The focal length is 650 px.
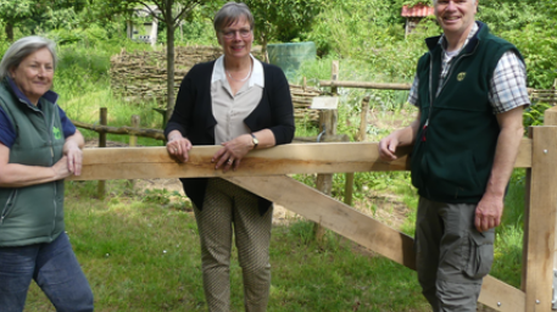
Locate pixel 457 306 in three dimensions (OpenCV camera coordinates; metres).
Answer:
(0.79, 0.67, 2.92)

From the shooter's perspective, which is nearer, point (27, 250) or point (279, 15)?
point (27, 250)

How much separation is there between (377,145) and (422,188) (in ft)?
0.97

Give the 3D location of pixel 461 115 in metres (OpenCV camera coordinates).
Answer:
(0.75, -0.17, 2.78)

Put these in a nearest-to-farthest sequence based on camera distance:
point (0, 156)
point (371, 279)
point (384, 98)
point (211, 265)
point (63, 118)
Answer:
1. point (0, 156)
2. point (63, 118)
3. point (211, 265)
4. point (371, 279)
5. point (384, 98)

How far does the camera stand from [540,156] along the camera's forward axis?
3.36 m

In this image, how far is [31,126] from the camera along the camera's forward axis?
8.21ft

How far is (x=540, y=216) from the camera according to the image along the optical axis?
3399 mm

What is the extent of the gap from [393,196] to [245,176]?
15.2 feet

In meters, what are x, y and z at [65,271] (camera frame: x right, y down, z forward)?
(-0.92, 0.50, 2.71)

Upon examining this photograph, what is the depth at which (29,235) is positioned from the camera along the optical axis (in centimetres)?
250

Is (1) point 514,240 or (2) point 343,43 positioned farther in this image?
(2) point 343,43

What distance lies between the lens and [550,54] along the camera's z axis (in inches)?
293

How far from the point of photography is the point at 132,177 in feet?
9.50

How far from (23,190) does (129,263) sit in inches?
100

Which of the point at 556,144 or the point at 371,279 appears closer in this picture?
the point at 556,144

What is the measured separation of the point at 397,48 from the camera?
1594 centimetres

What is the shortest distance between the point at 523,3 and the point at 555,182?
18.5 meters

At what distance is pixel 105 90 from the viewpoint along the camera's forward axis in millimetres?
15173

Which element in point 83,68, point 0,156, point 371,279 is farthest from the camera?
point 83,68

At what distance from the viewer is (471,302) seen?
2.95 m

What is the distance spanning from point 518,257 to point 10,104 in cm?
395

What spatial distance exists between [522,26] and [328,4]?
18.2 ft
